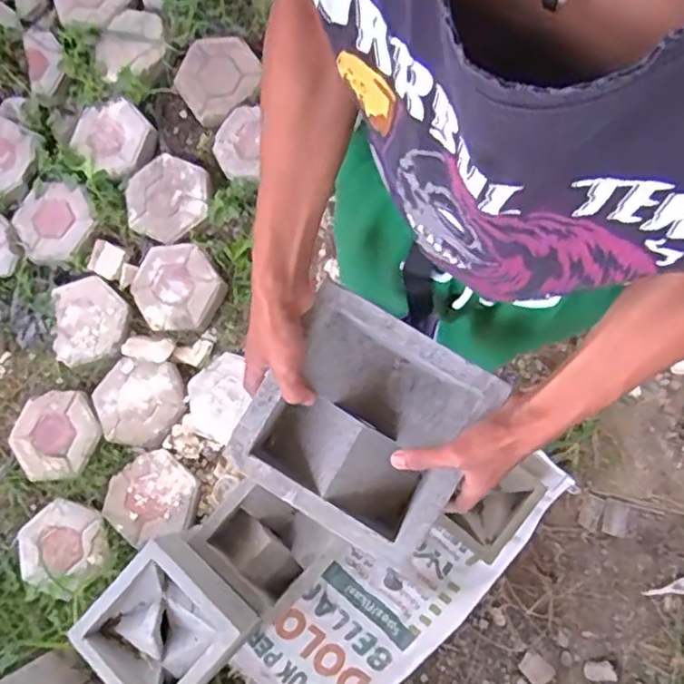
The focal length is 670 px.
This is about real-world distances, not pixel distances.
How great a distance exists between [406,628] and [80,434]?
824 millimetres

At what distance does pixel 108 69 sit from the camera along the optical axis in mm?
1607

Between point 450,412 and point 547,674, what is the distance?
40.56 inches

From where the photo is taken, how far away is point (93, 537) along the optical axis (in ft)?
4.722

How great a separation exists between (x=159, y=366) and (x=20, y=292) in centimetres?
39.1

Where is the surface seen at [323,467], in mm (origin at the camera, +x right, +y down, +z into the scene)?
(-17, 116, 617)

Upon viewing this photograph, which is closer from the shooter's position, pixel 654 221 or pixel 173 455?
pixel 654 221

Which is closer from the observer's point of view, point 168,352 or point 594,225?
point 594,225

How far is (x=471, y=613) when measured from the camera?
4.639ft

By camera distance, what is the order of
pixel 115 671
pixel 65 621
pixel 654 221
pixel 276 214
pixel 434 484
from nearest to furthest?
1. pixel 654 221
2. pixel 276 214
3. pixel 434 484
4. pixel 115 671
5. pixel 65 621

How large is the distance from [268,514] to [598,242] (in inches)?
36.30

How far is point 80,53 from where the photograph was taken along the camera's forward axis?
5.300 feet

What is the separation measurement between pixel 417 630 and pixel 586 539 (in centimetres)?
40.5

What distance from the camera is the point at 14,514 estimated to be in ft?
4.965

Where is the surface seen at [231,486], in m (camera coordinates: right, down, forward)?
(-0.247, 0.324, 1.495)

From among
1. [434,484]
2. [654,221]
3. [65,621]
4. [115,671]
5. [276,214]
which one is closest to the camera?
[654,221]

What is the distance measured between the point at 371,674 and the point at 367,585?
0.598ft

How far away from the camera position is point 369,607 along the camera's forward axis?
1424 millimetres

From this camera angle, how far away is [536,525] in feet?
4.626

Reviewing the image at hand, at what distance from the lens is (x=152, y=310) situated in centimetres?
151.8

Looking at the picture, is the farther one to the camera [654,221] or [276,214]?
[276,214]

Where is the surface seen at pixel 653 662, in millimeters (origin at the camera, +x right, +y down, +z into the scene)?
(630, 648, 1352)

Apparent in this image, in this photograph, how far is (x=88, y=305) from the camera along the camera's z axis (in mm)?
1537
